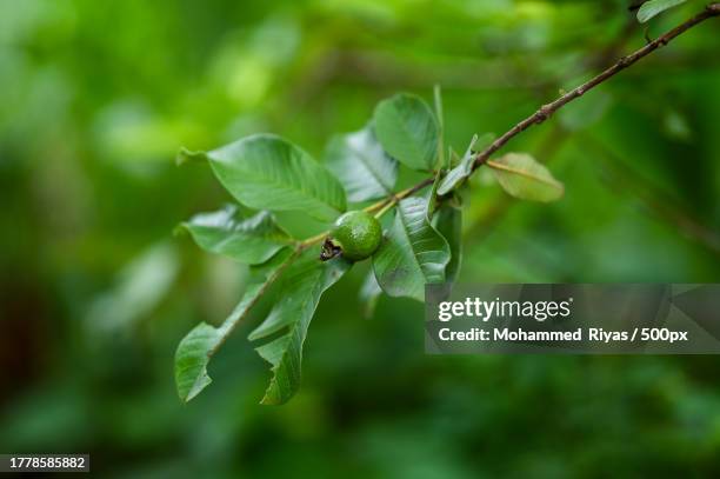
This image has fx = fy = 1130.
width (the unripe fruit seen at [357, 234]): 2.6 centimetres
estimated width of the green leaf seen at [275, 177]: 3.9 centimetres
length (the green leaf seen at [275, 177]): 9.3 centimetres
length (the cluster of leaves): 20.3 centimetres
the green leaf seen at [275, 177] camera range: 61.4 centimetres
